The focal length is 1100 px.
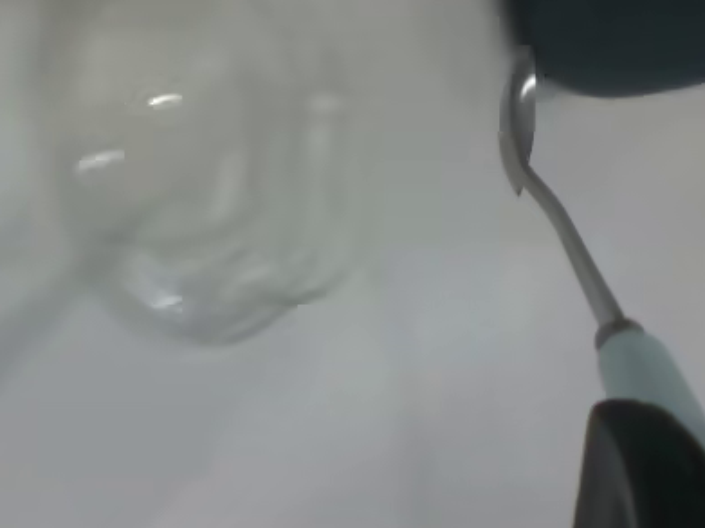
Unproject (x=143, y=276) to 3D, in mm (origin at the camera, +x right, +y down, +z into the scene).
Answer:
(-43, 3, 224)

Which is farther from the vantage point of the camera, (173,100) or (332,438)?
(332,438)

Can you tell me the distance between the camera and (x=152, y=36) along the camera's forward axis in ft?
0.74

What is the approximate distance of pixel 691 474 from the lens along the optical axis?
0.11 meters

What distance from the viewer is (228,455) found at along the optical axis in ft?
0.82

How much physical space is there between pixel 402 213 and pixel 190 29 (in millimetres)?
101

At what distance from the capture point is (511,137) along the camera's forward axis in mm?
374

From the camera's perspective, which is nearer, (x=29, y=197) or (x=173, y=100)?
(x=29, y=197)

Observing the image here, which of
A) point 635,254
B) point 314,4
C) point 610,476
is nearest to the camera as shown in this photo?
point 610,476

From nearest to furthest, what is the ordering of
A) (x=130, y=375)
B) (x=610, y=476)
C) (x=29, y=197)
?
(x=610, y=476) → (x=29, y=197) → (x=130, y=375)

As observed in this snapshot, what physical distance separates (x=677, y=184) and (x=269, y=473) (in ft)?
1.07

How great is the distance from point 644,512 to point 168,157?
0.15 m

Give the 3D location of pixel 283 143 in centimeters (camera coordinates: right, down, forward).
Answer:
(-1.6, -2.9, 26.4)

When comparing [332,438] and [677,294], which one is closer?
[332,438]

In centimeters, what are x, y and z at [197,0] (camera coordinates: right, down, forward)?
(-3.3, -5.7, 23.5)

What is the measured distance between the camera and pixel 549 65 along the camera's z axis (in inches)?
15.14

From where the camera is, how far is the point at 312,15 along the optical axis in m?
0.27

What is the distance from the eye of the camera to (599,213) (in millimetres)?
443

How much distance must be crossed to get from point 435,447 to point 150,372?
12.9 centimetres

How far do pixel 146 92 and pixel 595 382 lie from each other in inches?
10.70

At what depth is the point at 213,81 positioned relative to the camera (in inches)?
9.47

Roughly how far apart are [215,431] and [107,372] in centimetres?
3.8

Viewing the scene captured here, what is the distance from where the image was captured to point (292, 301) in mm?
269
